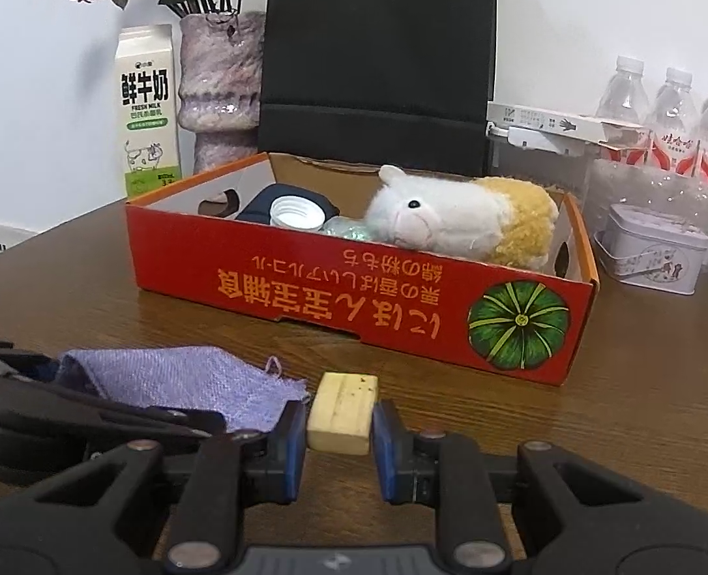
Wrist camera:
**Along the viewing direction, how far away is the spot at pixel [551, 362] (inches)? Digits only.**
10.6

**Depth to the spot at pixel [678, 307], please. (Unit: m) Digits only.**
0.385

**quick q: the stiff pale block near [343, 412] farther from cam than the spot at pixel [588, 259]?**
No.

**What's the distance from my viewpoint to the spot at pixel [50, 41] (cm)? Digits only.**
71.7

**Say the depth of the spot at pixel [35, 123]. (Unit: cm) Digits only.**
80.9

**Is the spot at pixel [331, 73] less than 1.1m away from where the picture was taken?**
Yes.

